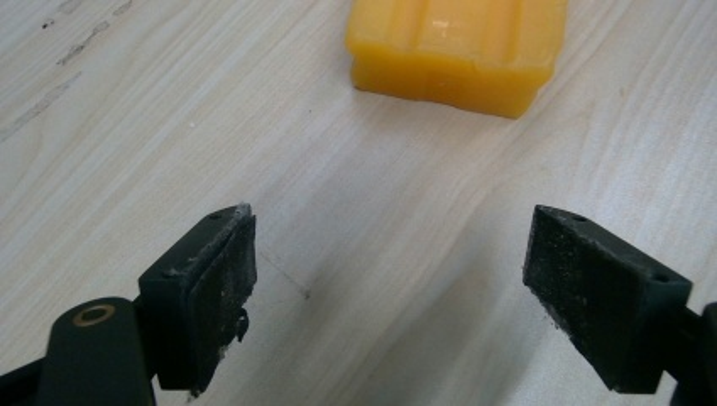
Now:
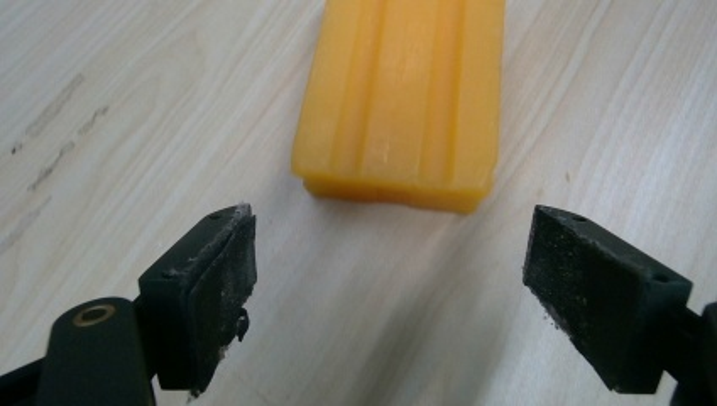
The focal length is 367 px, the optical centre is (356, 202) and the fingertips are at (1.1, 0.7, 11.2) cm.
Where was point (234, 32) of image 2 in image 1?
out of view
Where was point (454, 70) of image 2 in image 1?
out of view
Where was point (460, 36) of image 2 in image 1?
out of view
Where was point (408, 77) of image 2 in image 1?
out of view
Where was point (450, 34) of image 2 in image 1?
out of view
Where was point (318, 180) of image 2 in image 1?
[371, 56]
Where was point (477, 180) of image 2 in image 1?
[541, 60]
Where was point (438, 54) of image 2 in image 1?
out of view
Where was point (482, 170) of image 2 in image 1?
[547, 51]
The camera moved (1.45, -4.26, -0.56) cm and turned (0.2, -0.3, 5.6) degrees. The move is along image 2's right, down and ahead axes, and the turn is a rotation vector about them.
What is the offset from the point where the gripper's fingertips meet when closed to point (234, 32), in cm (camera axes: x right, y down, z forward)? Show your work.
Same point in image 1: out of view, so can't triangulate
Depth by eye ≈ 18.7 cm
Right of the camera = (x - centre x) * depth / focal length = (234 - 356) * 18.7 / 367 = -6.2 cm
Down from the camera = (y - centre y) * depth / focal length = (32 - 202) * 18.7 / 367 = -8.7 cm
Offset = (right, down, depth) - fingertips = (-6.2, -8.7, 18.7) - (1.1, 0.7, 11.2) = (-7.3, -9.4, 7.5) cm
If I closed now, would that point be between the fingertips? no
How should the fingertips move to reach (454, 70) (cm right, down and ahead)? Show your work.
Same point in image 1: out of view, so can't triangulate
Depth by eye ≈ 13.3 cm
Right of the camera = (x - centre x) * depth / focal length = (454 - 356) * 13.3 / 367 = 3.6 cm
Down from the camera = (y - centre y) * depth / focal length = (70 - 202) * 13.3 / 367 = -4.8 cm
Offset = (right, down, depth) - fingertips = (3.6, -4.8, 13.3) - (1.1, 0.7, 11.2) = (2.5, -5.5, 2.1) cm
If I closed now, would that point be between the fingertips? no
